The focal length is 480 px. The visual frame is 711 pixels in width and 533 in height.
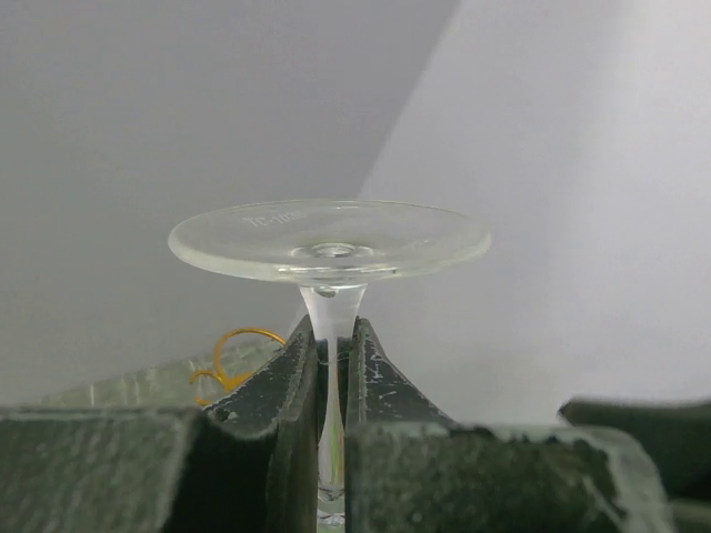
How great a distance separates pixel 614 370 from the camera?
0.600m

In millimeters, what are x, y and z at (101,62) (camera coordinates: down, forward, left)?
(-191, 449, 238)

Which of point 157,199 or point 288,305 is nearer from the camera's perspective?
point 157,199

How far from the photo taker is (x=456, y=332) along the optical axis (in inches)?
29.32

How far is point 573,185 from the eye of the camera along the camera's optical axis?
0.613 metres

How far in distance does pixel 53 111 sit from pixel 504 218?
1.803ft

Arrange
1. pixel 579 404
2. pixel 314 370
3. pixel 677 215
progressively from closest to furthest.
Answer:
pixel 314 370
pixel 579 404
pixel 677 215

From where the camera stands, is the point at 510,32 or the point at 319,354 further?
the point at 510,32

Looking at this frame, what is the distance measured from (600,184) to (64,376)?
763 millimetres

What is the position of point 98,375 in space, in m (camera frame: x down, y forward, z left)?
(0.163, 0.713, 0.383)

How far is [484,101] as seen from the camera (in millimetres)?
680

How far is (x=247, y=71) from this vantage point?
549 mm

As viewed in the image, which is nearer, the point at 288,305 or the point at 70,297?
the point at 70,297

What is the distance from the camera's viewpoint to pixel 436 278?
0.759 metres

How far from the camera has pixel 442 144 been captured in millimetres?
728

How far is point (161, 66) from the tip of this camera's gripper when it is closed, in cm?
44.5

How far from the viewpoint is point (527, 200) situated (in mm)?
654

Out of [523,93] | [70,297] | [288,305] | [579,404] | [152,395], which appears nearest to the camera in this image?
[579,404]

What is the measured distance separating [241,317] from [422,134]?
0.445m

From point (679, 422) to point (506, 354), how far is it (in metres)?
0.456

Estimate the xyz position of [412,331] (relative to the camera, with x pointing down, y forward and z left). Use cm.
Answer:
(10.8, 79.7, -9.6)

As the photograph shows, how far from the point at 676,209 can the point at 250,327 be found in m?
0.696

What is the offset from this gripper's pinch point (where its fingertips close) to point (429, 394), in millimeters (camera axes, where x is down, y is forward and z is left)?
(193, 638, -127)

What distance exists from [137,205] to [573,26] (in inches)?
23.14

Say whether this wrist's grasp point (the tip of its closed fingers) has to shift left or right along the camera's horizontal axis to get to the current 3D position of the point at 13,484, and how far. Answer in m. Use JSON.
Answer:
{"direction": "left", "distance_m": 0.018}

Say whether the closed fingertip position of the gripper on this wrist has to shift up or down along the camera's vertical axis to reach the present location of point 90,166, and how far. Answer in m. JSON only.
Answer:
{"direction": "up", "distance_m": 0.125}

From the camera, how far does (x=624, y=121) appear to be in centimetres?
57.6
